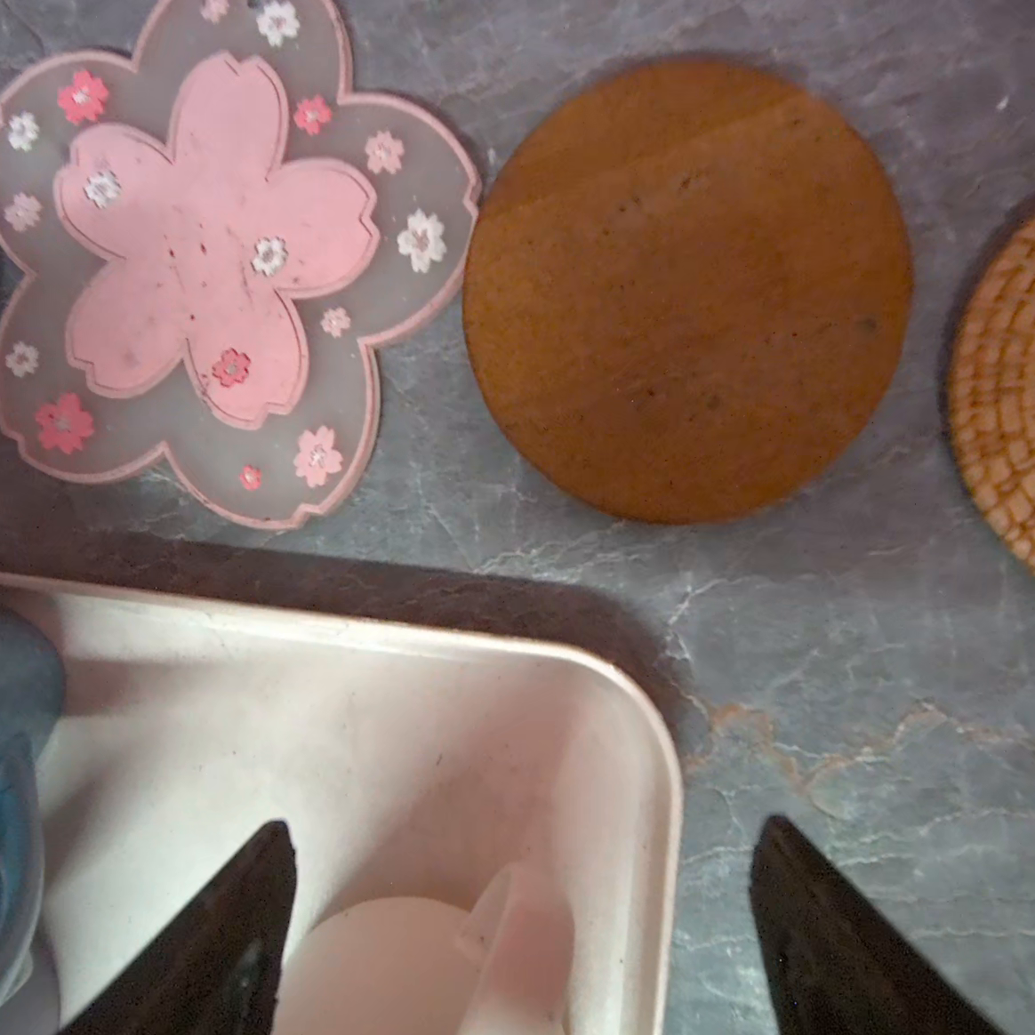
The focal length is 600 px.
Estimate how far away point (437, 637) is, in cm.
15.8
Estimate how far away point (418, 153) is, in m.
0.167
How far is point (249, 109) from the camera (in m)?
0.173
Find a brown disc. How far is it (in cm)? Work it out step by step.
Position in the image: (689, 291)
Opposite edges: (518, 448), (856, 134)
Span in the image = sqrt((856 - 518)^2 + (448 - 134)^2) = 461 px
True span: about 10.9 cm
Depth = focal length * true span / span in the image = 600 * 10.9 / 461 = 14.2 cm
